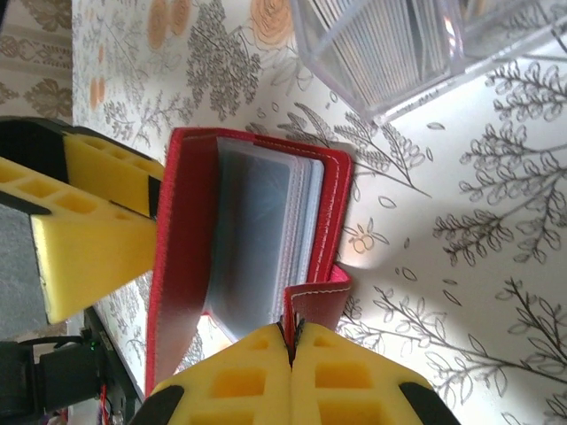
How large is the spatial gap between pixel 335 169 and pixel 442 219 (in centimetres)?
4.1

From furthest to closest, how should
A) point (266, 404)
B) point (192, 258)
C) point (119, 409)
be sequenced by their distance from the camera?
point (119, 409), point (192, 258), point (266, 404)

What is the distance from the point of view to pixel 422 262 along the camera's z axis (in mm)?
104

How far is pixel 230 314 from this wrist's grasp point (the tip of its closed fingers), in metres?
0.07

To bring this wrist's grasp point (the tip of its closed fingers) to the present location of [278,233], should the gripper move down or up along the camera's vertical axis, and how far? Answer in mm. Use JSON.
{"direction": "up", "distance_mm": 27}

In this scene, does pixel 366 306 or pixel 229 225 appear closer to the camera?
pixel 366 306

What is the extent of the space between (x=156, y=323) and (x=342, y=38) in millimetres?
117

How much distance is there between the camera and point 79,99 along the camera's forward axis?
488 mm

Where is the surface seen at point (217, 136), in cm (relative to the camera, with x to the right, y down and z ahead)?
(-2.8, -3.1, 14.4)

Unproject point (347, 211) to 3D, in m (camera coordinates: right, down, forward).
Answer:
(0.022, 0.000, 0.125)

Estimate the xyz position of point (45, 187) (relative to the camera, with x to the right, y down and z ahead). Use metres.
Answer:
(-0.078, -0.008, 0.111)

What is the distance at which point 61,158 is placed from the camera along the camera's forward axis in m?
0.15

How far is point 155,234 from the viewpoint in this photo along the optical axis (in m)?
0.12

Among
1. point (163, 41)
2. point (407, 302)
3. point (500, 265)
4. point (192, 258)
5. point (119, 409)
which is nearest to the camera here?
point (500, 265)

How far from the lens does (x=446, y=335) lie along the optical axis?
99mm

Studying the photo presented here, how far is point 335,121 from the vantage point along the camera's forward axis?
0.418 feet

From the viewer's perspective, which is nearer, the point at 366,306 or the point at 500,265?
the point at 500,265

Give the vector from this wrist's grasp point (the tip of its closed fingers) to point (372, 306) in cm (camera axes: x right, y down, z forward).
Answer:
(2.8, -0.3, 2.5)

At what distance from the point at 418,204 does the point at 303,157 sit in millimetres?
49

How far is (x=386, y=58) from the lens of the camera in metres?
0.11

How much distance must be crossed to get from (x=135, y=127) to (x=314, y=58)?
0.22 m

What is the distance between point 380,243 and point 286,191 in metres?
0.04

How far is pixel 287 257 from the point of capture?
133 millimetres

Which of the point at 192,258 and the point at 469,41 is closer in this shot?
the point at 469,41

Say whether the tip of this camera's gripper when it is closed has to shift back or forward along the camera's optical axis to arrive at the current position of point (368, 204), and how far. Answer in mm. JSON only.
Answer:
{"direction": "forward", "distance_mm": 24}

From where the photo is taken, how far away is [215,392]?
2.58 inches
